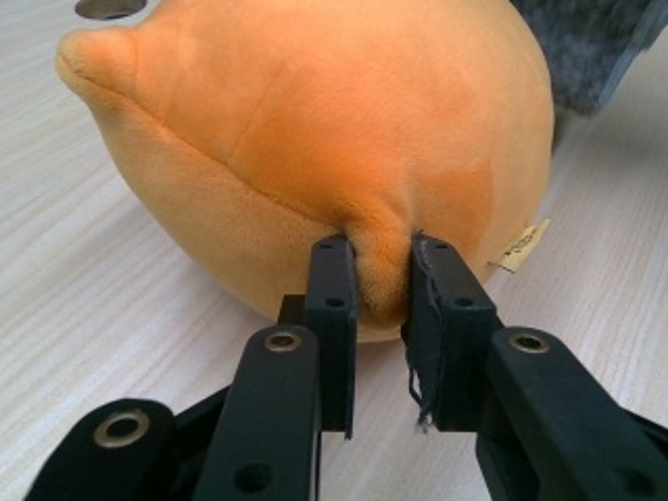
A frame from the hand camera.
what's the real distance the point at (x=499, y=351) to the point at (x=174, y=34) about 90 mm
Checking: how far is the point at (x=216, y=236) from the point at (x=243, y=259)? about 8 mm
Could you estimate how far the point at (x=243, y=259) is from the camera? about 109 mm
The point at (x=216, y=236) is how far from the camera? about 107 mm
